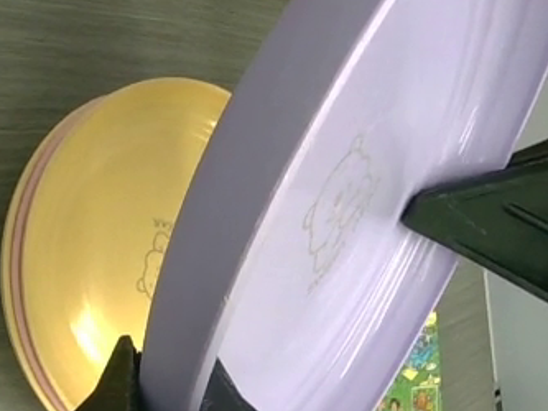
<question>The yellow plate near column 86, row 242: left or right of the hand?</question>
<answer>Left, as far as I can tell.</answer>
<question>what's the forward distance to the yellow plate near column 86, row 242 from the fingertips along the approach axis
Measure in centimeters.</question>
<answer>13.3 cm ahead.</answer>
